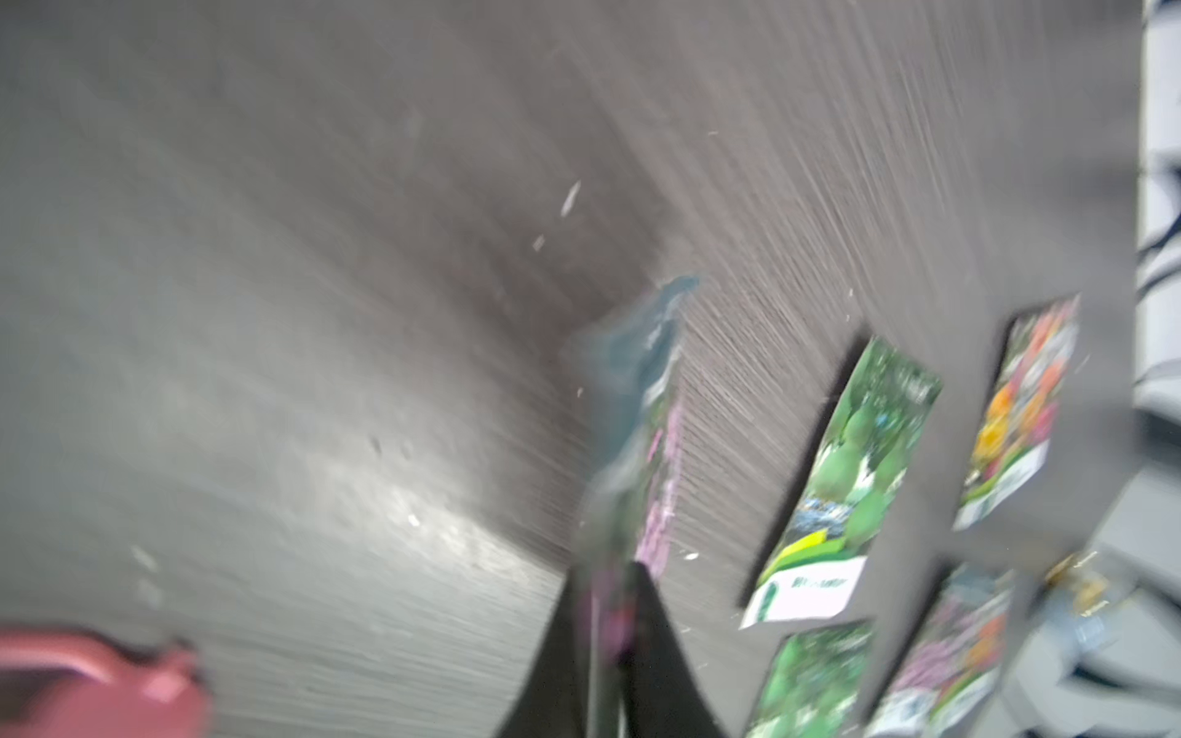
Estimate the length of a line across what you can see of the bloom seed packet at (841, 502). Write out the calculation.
True span ≈ 16.9 cm
Edges: (789, 619), (908, 357)
Span in pixels = √((908 - 789)² + (619 - 357)²) = 288 px
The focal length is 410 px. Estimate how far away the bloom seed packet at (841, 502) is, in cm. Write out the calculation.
Depth = focal length × true span / span in pixels = 410 × 16.9 / 288 = 24.1 cm
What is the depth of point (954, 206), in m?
0.229
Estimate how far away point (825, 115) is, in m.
0.173
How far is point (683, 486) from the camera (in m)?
0.193
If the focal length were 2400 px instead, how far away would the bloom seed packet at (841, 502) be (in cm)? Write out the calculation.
Depth = focal length × true span / span in pixels = 2400 × 16.9 / 288 = 140.8 cm
